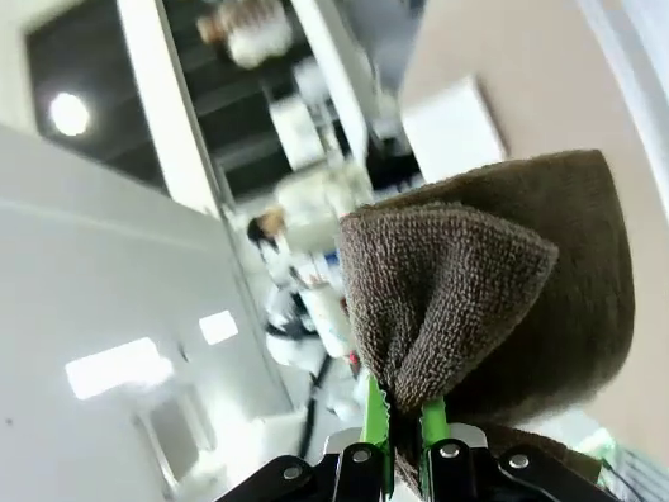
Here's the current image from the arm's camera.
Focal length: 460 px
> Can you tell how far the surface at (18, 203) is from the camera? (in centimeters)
Close to 204.5 cm.
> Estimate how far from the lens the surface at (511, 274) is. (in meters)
Close to 0.115 m.
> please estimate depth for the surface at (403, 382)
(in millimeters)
Close to 121 mm.
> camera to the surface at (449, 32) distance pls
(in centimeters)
I'd estimate 54.7 cm.
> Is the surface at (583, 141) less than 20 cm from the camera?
no
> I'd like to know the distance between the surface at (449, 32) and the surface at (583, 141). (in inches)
It comes to 10.8 in.
